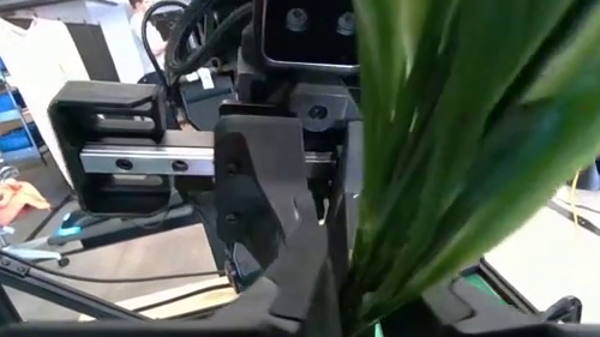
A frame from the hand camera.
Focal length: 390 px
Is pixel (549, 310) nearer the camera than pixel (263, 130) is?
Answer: No
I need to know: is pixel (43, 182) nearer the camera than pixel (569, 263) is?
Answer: No
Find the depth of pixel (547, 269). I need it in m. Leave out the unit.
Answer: 1.96
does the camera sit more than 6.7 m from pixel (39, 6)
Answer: No
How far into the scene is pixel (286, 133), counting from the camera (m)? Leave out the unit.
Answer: 0.14
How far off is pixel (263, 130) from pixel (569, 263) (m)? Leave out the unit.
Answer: 2.37
